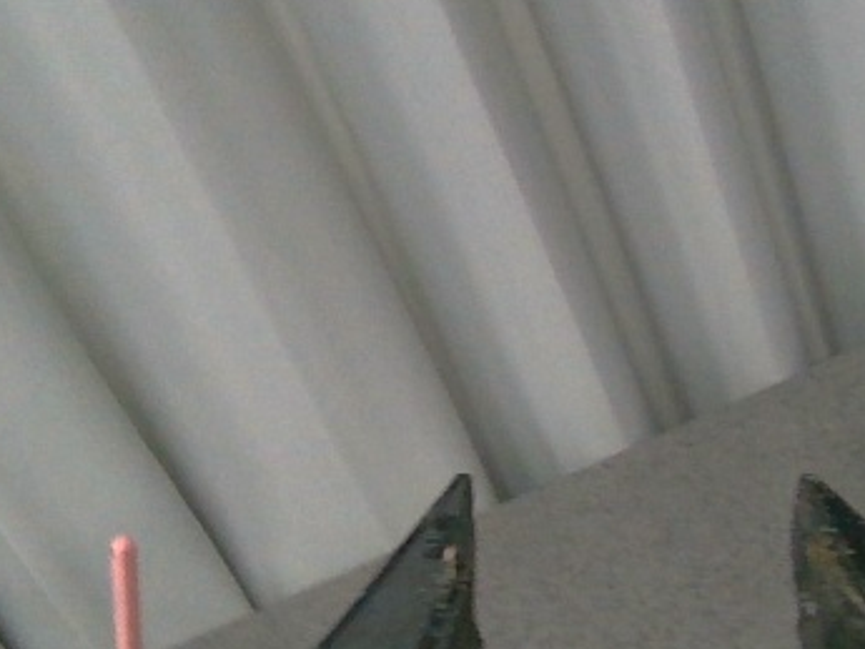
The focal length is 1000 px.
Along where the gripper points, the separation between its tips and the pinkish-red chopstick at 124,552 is 18 cm.
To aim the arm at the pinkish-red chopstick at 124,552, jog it 15 cm to the left and 19 cm down.
